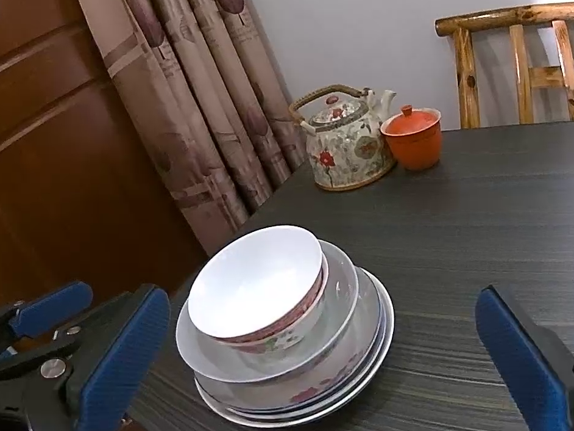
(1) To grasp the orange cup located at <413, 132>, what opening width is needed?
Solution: ~3.2 inches
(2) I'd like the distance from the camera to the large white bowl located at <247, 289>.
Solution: ~10.8 inches
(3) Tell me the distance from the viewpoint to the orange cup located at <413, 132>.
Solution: ~19.2 inches
